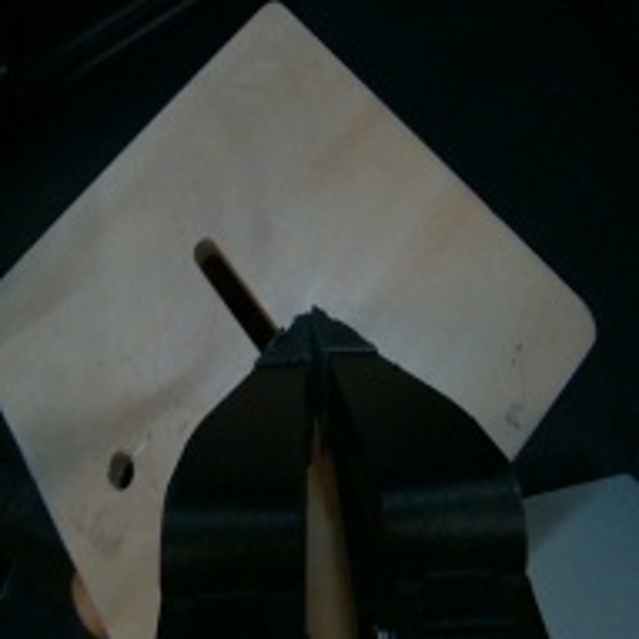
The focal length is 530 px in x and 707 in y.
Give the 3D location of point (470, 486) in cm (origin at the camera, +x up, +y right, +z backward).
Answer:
(-1.8, 2.1, -7.7)

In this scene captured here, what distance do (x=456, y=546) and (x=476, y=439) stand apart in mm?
16

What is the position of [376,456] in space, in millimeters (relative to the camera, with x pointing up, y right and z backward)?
(-16, 9, -84)

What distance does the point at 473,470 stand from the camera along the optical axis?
0.079 m

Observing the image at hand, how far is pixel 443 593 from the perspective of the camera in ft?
0.244

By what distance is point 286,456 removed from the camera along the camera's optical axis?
82 millimetres

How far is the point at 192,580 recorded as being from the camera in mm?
71

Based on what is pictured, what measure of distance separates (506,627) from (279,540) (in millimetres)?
31

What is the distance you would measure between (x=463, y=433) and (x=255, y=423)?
0.034 m

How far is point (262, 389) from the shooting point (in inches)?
3.93

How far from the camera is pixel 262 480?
0.077m

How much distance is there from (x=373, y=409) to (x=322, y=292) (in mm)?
56

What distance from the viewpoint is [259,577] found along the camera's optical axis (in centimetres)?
7.2

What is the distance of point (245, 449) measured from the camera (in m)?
0.083

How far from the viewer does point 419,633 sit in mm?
72

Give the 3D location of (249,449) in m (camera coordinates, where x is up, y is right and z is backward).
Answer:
(-0.015, -0.011, -0.083)
